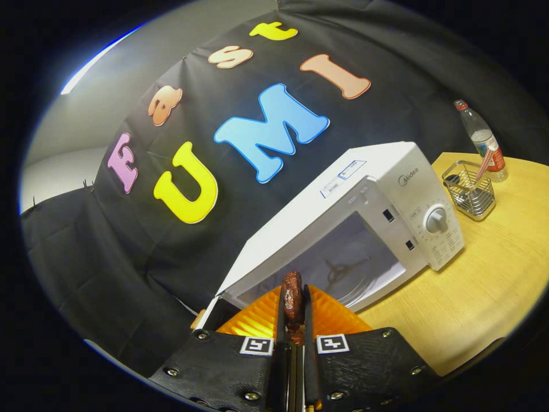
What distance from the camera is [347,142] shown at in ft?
1.885

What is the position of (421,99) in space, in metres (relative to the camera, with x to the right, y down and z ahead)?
(0.564, -0.506, 0.444)

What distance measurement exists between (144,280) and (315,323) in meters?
1.013

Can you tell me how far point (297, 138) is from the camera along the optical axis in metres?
0.603

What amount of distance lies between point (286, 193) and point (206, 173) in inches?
12.70

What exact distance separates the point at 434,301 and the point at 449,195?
28.8 centimetres

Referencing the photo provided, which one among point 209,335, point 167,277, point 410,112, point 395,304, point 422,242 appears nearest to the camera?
point 209,335

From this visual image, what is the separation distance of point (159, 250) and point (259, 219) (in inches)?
21.61

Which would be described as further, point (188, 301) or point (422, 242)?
point (188, 301)

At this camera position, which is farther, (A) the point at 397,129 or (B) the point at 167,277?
(B) the point at 167,277

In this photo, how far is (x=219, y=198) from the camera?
688mm

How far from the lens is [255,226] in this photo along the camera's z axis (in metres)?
0.684

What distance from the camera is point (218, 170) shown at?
67.0 cm

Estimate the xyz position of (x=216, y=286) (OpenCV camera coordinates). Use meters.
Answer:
(-0.275, 0.414, 0.755)

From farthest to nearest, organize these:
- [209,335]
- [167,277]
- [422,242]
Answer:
[167,277] → [422,242] → [209,335]

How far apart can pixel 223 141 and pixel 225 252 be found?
491 mm

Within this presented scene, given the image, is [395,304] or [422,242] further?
[395,304]

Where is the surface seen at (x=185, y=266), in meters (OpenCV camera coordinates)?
(-0.423, 0.315, 0.757)

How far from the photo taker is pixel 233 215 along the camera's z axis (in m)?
0.690

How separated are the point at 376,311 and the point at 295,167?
1.758ft

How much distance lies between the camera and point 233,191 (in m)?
0.674

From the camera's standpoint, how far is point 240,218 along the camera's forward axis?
688mm

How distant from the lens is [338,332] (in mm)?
69
